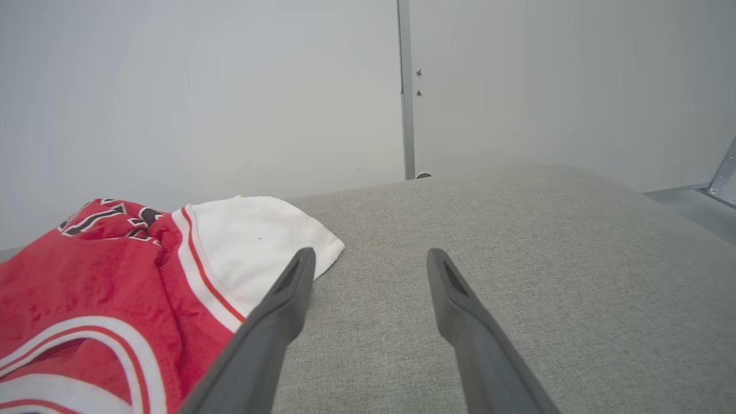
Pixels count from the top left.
Prompt: Quick one: depth of point 410,380? Measure in centimeters. Roughly is fine.
Response: 17

Prompt: Depth of point 305,149 from the viewer? Measure in centimeters. Roughly is fine.
Response: 56

Prompt: What's the spatial distance between point 410,380 and point 536,121? Measure in centimeters. Roughly is fine.
Response: 65

Prompt: Looking at this photo, what's the depth of point 536,121? Measure in centimeters. Roughly is fine.
Response: 63

Prompt: Camera distance of point 566,144? Measure in centimeters. Roughly is fine.
Response: 66

